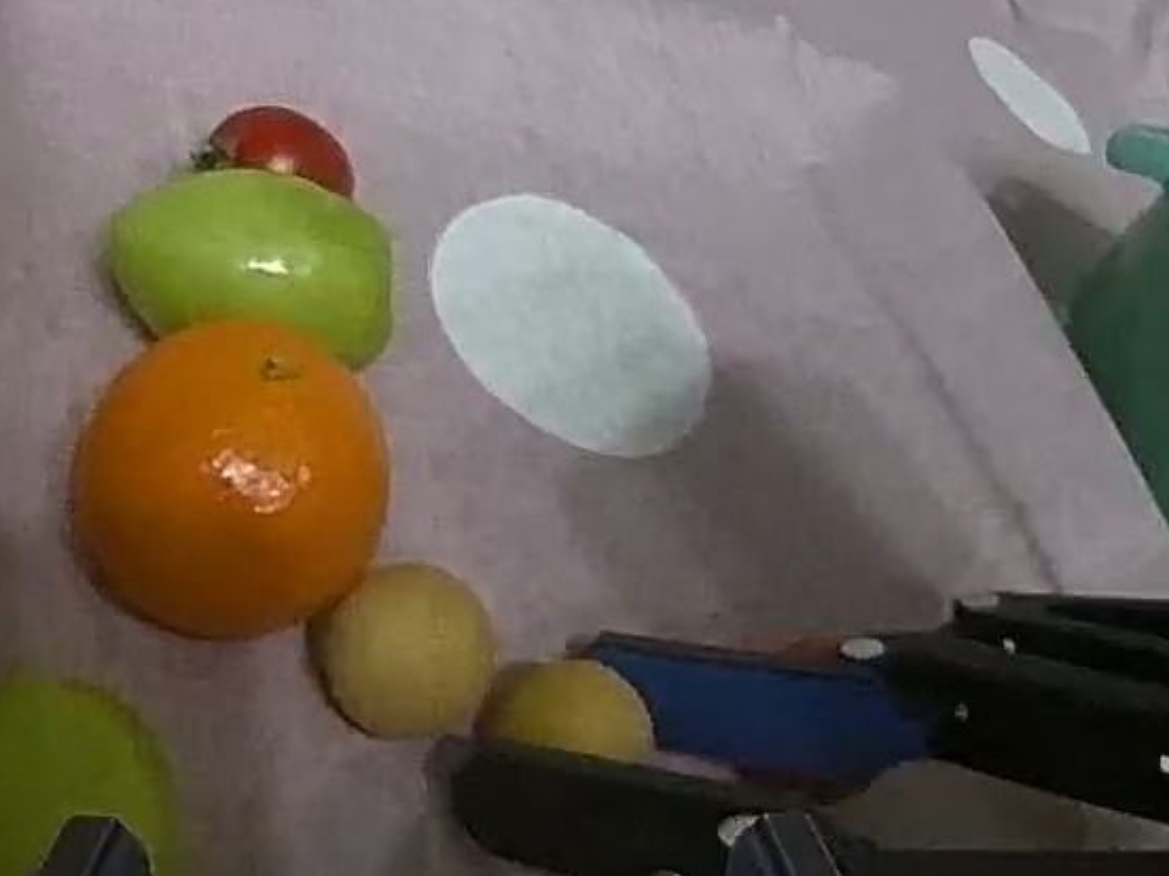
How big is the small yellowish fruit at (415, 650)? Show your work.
True size ≈ 2.7 cm
Edge pixels: (312, 650), (494, 650)
Apparent size = 494 - 312 = 182 px
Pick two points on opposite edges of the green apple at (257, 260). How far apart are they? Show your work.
True size ≈ 4.9 cm
Edge pixels: (106, 236), (391, 282)
Apparent size = √((391 - 106)² + (282 - 236)²) = 289 px
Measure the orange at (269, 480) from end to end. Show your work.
True size ≈ 4.5 cm
Edge pixels: (70, 480), (388, 480)
Apparent size = 388 - 70 = 318 px
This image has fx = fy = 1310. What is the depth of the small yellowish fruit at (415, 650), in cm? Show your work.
Depth = focal length · true size / apparent size = 1310 · 2.7 / 182 = 19.4 cm
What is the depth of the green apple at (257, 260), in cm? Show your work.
Depth = focal length · true size / apparent size = 1310 · 4.9 / 289 = 22.2 cm
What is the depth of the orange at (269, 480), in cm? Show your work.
Depth = focal length · true size / apparent size = 1310 · 4.5 / 318 = 18.5 cm
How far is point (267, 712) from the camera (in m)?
0.20
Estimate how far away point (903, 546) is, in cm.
27.4
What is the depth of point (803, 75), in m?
0.34
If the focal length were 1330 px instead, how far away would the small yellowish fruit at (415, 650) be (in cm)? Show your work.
Depth = focal length · true size / apparent size = 1330 · 2.7 / 182 = 19.7 cm
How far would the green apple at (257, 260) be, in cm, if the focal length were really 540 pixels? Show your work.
Depth = focal length · true size / apparent size = 540 · 4.9 / 289 = 9.2 cm
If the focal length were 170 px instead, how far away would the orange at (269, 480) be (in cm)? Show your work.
Depth = focal length · true size / apparent size = 170 · 4.5 / 318 = 2.4 cm
